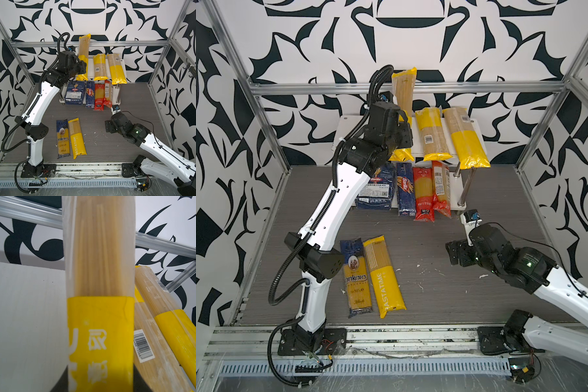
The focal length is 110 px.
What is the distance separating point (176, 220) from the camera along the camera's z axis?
0.350m

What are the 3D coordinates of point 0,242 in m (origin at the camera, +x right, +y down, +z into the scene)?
(-0.260, -0.130, 0.293)

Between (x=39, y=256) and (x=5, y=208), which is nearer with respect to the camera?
(x=5, y=208)

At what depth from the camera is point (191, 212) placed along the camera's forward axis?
1.118 ft

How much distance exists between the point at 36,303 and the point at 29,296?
0.64 inches

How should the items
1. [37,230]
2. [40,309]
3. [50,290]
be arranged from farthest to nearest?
1. [37,230]
2. [50,290]
3. [40,309]

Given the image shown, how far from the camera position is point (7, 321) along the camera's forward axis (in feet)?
0.504

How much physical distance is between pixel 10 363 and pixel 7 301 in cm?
8.2

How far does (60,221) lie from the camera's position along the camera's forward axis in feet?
0.864

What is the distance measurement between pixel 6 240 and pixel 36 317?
25.8 cm

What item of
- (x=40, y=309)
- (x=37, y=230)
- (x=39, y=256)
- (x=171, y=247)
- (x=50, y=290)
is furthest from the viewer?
(x=171, y=247)

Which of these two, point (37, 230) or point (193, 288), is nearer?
point (37, 230)

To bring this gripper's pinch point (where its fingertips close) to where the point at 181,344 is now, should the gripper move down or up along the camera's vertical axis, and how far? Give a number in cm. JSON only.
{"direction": "down", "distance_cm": 3.8}

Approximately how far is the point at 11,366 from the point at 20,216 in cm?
26.7

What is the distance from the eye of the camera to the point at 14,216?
0.235m

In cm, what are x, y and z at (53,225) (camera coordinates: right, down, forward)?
(-10.7, -15.6, 26.5)

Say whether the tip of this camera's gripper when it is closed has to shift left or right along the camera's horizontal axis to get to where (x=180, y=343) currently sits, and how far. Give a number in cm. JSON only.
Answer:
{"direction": "right", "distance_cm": 15.0}

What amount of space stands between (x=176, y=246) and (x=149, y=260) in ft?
0.348

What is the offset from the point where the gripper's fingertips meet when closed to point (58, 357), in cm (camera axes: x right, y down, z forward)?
(-5.3, 3.1, 5.3)

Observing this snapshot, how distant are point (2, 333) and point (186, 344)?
0.952 feet

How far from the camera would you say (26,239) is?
0.303 meters

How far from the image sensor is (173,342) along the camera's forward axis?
205 millimetres

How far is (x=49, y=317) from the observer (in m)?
0.175

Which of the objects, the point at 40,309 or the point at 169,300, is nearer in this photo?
the point at 40,309

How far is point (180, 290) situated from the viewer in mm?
639

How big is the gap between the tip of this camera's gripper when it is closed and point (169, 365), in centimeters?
12.5

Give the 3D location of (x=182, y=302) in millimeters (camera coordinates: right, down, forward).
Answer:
(490, 43, 629)
